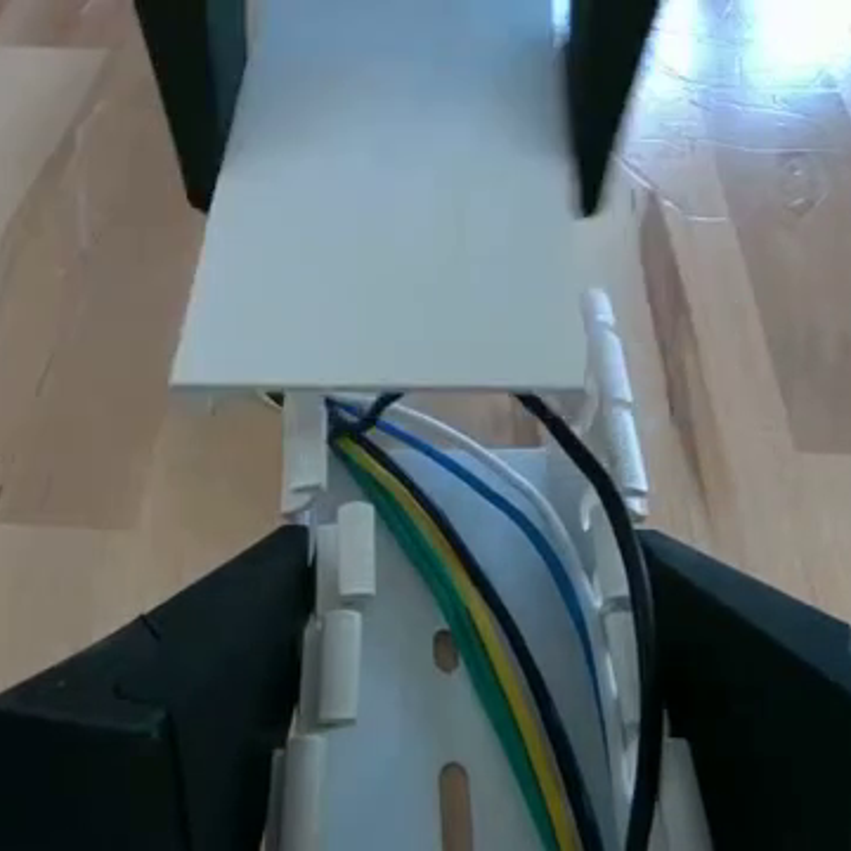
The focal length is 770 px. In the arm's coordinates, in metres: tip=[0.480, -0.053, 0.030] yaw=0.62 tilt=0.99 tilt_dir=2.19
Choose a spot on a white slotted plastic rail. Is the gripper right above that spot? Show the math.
White slotted plastic rail: at (443, 710)
Spot straight below the gripper: (465, 608)
Offset right in the image ≈ -0.003 m
Offset up in the image ≈ -0.013 m
Image right, in the arm's axes = (cos(yaw), sin(yaw)) = (cos(0.62), sin(0.62)) = (0.814, 0.581)
Image up, in the arm's axes = (-sin(yaw), cos(yaw)) = (-0.581, 0.814)
Move = offset right × image right + offset up × image up = -0.003 × (0.814, 0.581) + (-0.013) × (-0.581, 0.814) = (0.005, -0.012) m
Target = tip + move = (0.480, -0.053) + (0.005, -0.012) = (0.485, -0.065) m
Distance to move = √(0.005² + (-0.012)²) = 0.013 m
Lined up (within 0.02 m)? 0.013 < 0.02, so yes
